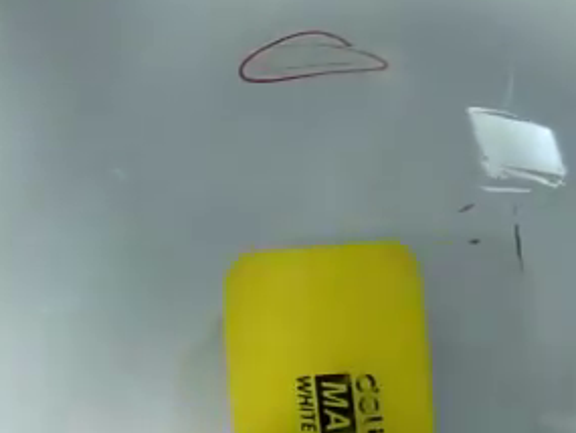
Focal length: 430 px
### Of pixel x=116, y=387 and pixel x=124, y=116, which has the smaller depth? Reply in plain English.
The nearer one is pixel x=116, y=387.

### how far is it pixel x=160, y=383 to pixel x=124, y=116
[cm] Reply in plain English.
About 10.4 centimetres apart.

### depth check: pixel x=290, y=397 vs pixel x=160, y=383, which is farther
Reply in plain English.
pixel x=160, y=383

### What's the as-the-crow-flies distance from pixel x=116, y=387 to pixel x=514, y=413 in cm? Reply in plain English.
Best guess: 13.1 centimetres.

### Work out how far pixel x=251, y=199 is from the camera's viewpoint. [cm] Reply in plain English.
It's 14.4 centimetres away.

### At what distance from the camera does pixel x=514, y=413 appear in cm? Reply in plain English.
Roughly 11.3 centimetres from the viewpoint.

### Less than 7 centimetres between the lens and pixel x=81, y=106? Write 1 for yes and 0 for no.
0

